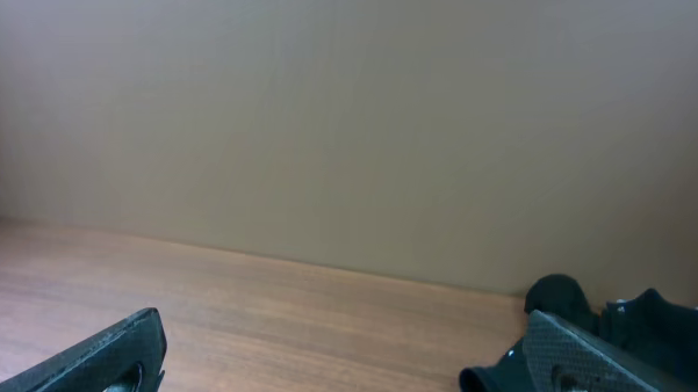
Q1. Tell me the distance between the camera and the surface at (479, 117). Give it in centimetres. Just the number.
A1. 54.2

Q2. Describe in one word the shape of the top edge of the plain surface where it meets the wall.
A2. Straight

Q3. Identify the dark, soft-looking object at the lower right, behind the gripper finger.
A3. It looks like a bundle of dark fabric with a few small shiny spots.

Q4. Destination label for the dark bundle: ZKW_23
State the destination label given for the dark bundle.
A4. The destination label for the dark bundle is ZKW_23.

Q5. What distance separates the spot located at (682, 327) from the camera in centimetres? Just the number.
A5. 43.3

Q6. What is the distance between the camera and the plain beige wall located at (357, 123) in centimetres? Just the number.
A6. 59.3

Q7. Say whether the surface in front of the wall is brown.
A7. Yes, the surface in front of the wall is brown.

